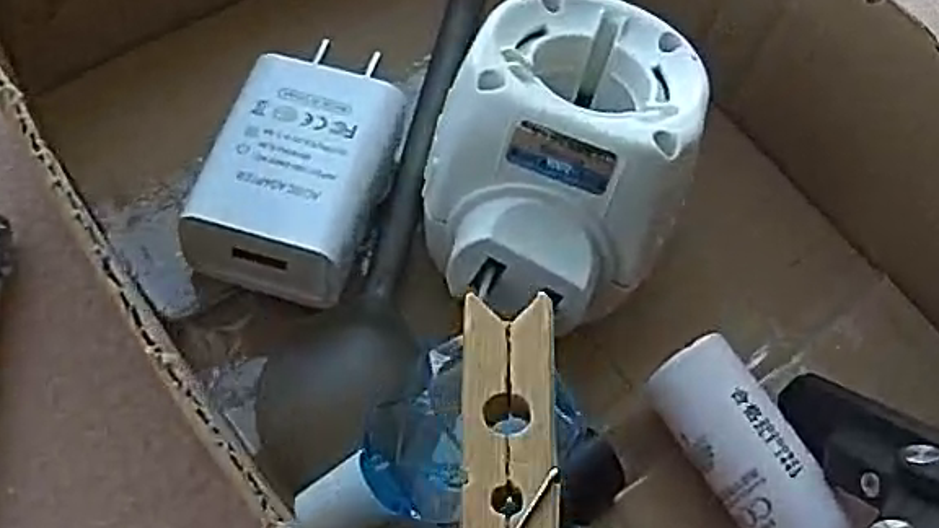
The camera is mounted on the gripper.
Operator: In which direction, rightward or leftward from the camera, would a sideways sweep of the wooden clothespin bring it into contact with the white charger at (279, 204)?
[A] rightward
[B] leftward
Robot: [B] leftward
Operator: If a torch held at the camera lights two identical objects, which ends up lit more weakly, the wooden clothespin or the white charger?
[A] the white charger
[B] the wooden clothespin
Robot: [A] the white charger
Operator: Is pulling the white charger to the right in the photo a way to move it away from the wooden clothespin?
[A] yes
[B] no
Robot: [B] no
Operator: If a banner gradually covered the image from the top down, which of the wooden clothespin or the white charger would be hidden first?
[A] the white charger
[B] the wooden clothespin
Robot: [A] the white charger
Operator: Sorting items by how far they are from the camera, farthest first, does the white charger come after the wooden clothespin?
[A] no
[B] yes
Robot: [A] no
